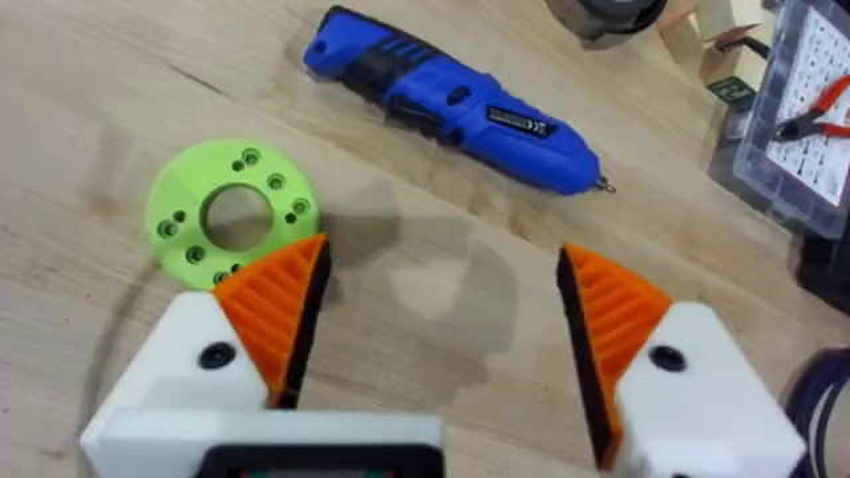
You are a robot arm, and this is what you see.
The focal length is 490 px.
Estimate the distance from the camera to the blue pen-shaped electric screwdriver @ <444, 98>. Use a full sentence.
Seen from the camera, the blue pen-shaped electric screwdriver @ <444, 98> lies at a depth of 11.3 in.
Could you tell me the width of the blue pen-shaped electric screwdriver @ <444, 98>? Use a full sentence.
The breadth of the blue pen-shaped electric screwdriver @ <444, 98> is about 1.9 in.
